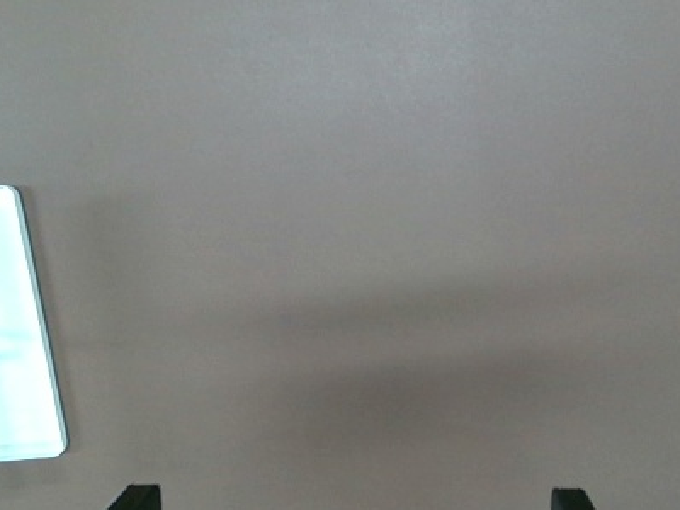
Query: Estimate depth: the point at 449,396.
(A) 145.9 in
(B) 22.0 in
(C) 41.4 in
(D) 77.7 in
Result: B
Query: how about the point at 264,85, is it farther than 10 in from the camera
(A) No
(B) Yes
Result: B
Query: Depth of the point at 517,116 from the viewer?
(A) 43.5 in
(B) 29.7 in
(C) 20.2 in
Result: C
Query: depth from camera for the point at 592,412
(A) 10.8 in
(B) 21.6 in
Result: B
